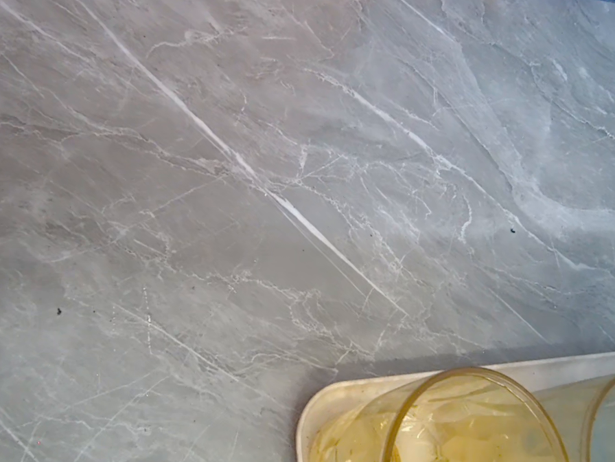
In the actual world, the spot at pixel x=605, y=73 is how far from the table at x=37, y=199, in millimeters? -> The distance is about 553 mm.
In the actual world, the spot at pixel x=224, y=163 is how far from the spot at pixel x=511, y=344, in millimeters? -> The distance is about 257 mm.
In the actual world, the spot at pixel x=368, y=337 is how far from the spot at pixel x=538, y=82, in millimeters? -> The distance is about 318 mm.
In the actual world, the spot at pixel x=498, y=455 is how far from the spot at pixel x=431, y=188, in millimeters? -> The distance is about 226 mm.
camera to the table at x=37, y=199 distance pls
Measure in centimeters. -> Roughly 30.3 cm.
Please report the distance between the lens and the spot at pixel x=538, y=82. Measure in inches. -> Looks like 18.6 in.
